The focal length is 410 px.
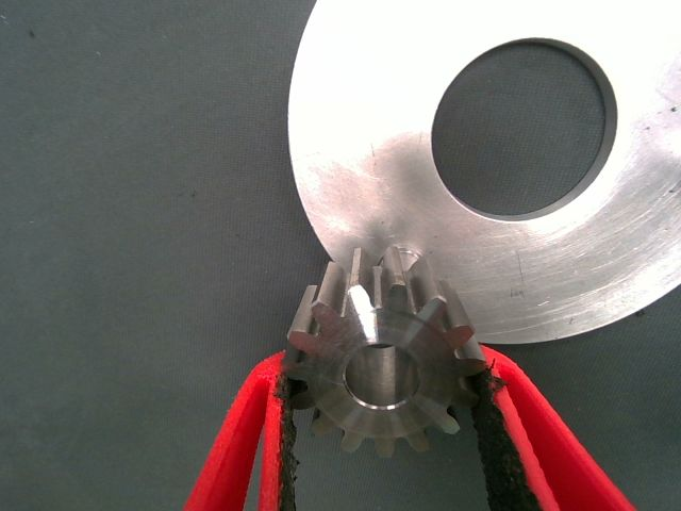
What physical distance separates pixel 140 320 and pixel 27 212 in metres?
0.058

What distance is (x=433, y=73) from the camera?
0.113m

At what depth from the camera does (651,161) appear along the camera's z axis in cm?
11.4

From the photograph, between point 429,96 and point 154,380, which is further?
point 154,380

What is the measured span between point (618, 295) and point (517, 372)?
2.84 inches

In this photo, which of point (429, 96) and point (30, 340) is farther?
point (30, 340)

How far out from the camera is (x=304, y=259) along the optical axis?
0.472 feet

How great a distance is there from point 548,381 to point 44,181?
0.645 feet

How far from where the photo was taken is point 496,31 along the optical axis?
0.354ft

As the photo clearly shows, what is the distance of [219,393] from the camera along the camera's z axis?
0.560 feet

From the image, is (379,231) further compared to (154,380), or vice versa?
(154,380)

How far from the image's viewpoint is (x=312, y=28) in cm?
11.3

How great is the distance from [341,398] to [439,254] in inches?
2.52

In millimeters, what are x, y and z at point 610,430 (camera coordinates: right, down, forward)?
(100, 63, 152)

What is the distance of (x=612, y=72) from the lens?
10.8cm

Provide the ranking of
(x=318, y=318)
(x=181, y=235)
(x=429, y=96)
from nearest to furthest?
(x=318, y=318)
(x=429, y=96)
(x=181, y=235)

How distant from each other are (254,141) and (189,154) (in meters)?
0.024

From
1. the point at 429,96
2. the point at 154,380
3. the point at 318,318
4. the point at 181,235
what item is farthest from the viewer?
the point at 154,380

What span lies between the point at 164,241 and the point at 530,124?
5.05 inches

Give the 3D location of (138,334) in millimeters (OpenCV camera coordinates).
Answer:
(-83, 29, 165)

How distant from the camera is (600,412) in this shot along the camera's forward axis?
0.150 metres

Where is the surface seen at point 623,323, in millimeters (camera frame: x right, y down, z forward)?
(94, 20, 136)

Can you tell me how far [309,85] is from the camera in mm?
118
